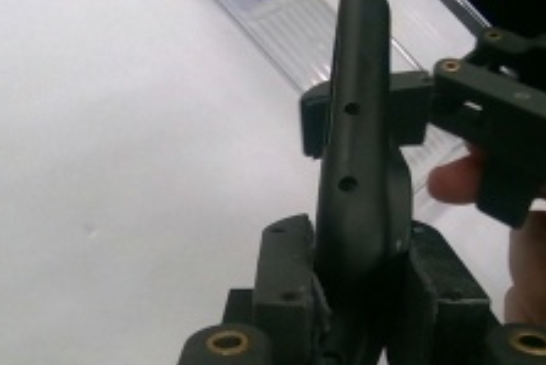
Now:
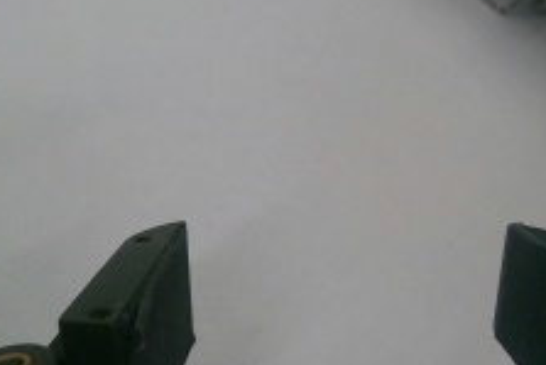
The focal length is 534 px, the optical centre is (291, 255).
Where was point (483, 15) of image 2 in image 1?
hidden
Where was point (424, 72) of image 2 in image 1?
hidden
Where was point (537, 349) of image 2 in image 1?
on the gripper
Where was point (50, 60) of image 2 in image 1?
out of view
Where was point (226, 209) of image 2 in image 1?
out of view
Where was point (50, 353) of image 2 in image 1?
on the gripper
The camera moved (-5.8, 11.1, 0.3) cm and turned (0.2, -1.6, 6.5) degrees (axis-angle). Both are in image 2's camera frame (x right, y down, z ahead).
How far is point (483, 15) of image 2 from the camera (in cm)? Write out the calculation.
Same point in image 1: hidden, so can't triangulate
Depth by eye ≈ 32.7 cm
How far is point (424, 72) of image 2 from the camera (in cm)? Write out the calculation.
Same point in image 1: hidden, so can't triangulate
Depth by eye ≈ 27.3 cm
